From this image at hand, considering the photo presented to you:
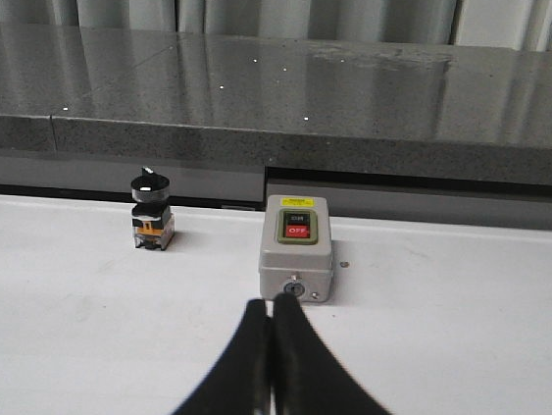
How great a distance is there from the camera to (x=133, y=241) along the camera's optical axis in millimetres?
471

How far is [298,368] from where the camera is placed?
8.1 cm

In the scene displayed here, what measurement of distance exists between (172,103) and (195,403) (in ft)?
1.71

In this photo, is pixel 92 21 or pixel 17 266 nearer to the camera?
pixel 17 266

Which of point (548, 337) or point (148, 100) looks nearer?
point (548, 337)

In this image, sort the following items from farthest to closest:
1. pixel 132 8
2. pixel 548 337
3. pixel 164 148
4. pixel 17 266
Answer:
pixel 132 8 → pixel 164 148 → pixel 17 266 → pixel 548 337

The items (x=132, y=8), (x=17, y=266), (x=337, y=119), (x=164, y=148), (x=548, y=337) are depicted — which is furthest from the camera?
(x=132, y=8)

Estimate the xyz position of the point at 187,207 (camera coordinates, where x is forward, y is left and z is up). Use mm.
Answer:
(537, 99, 0)

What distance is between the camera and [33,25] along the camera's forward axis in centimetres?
101.3

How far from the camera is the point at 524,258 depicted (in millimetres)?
474

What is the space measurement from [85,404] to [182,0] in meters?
0.92

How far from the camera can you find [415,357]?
35.2 centimetres

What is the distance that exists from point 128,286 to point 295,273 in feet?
0.47

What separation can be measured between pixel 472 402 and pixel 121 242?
1.076ft

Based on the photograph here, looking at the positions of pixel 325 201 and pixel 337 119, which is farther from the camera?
pixel 337 119

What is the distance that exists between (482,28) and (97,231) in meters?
0.89

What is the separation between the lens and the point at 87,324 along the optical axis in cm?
36.8

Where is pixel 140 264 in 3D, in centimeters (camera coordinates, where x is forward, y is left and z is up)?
(43.9, 12.3, -5.2)

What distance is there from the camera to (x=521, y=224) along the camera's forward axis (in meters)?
0.53

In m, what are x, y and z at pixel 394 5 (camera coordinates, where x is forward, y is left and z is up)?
(1.032, -0.252, 0.429)

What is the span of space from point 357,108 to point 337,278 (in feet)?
0.76

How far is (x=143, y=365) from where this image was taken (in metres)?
0.34

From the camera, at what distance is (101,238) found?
0.47 meters
